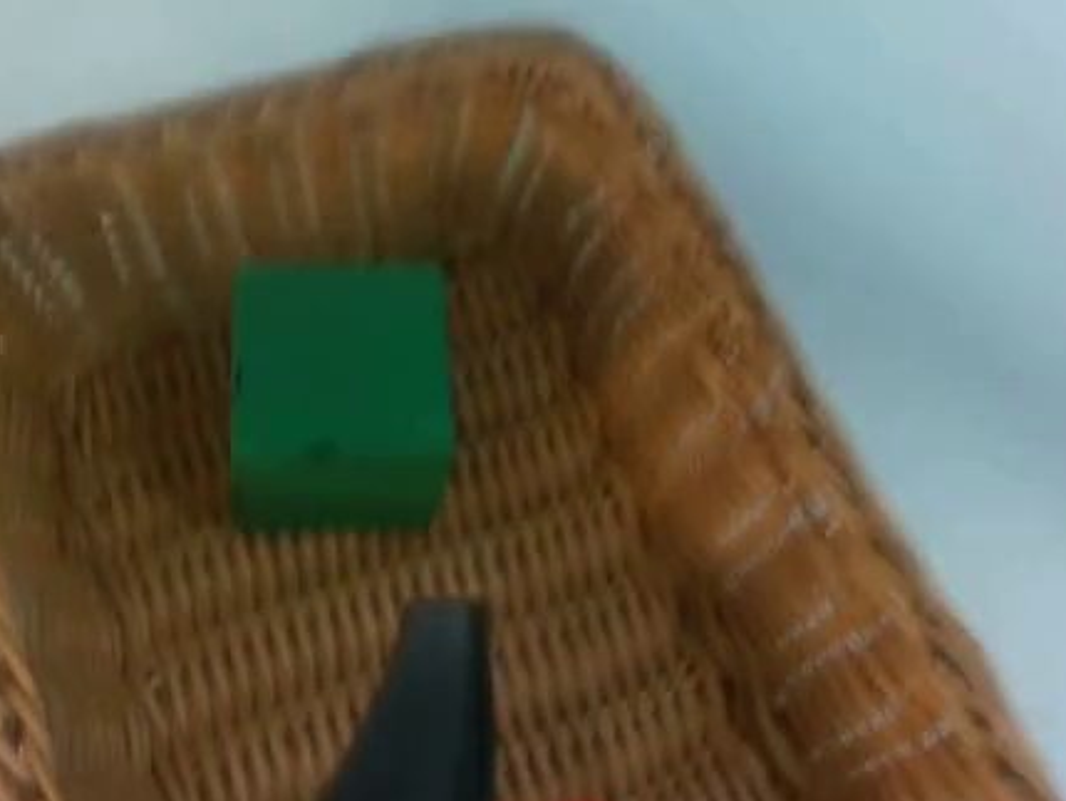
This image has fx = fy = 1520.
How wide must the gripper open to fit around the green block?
approx. 1.9 inches
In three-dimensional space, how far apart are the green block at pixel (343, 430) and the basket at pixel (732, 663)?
approx. 4.4 inches
